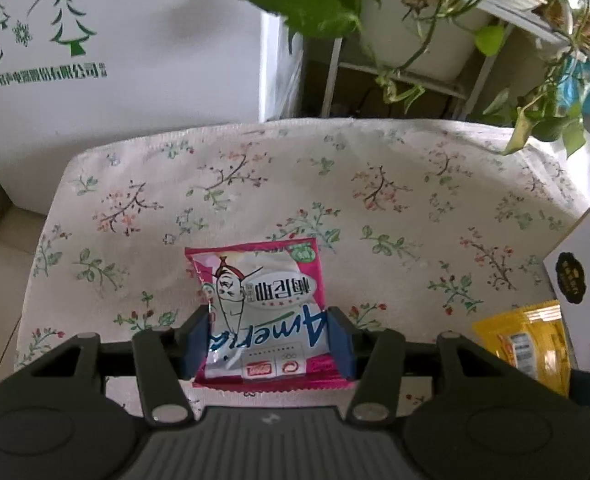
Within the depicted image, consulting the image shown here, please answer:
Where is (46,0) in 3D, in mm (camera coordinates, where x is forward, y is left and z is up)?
(190, 223, 221)

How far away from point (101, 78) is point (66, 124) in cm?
10.0

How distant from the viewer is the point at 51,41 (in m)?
0.228

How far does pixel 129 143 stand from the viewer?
282 mm

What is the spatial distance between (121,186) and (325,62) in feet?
1.307

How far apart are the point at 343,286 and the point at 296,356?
0.258 ft

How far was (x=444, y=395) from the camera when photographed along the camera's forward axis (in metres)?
0.064

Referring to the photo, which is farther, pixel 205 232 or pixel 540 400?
pixel 205 232

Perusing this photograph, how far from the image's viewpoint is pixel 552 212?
28.4 cm

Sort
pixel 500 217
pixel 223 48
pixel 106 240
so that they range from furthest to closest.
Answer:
pixel 500 217 → pixel 223 48 → pixel 106 240

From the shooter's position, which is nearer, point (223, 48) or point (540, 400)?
point (540, 400)

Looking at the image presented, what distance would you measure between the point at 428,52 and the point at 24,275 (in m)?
0.803

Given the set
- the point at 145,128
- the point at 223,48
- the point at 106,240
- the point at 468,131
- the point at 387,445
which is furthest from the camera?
the point at 468,131

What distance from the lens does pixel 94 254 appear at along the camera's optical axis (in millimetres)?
207

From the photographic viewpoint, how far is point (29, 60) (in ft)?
0.802

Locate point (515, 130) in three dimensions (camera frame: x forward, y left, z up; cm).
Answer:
(28.5, -22.9, 11.0)

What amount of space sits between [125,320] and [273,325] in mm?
98

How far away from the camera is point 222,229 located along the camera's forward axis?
231 millimetres

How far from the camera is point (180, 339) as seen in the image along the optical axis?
0.101 meters

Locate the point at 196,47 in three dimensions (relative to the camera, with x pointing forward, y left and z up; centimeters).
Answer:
(23.9, 7.8, 15.8)

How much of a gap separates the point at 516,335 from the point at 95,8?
0.377 metres

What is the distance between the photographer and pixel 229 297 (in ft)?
0.499
